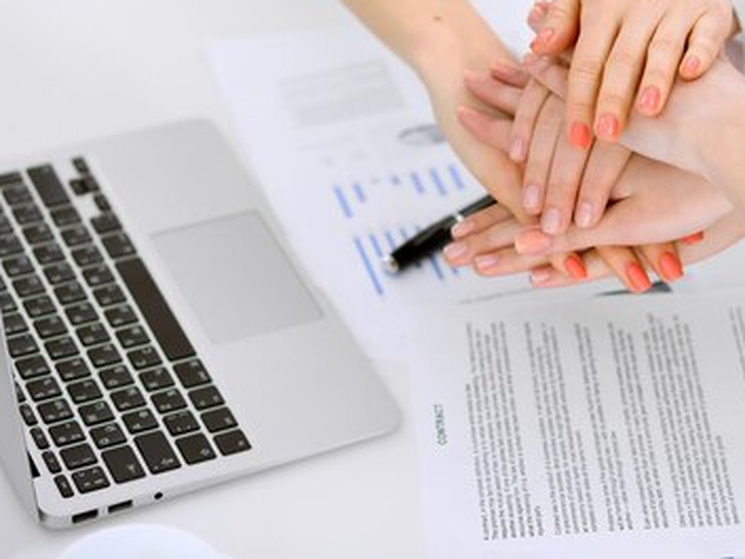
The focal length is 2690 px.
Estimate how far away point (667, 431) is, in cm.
154.8
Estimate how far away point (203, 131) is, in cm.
173.4
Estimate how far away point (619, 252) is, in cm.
162.8
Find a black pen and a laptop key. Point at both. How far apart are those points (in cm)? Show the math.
Black pen: pixel (431, 237), depth ≈ 165.8 cm
Laptop key: pixel (155, 309), depth ≈ 159.3 cm
Difference across the image ≈ 16.4 cm
Depth difference = 165.8 - 159.3 = 6.5 cm
Total distance = sqrt(difference across the image^2 + depth difference^2) = sqrt(16.4^2 + 6.5^2) = 17.6 cm
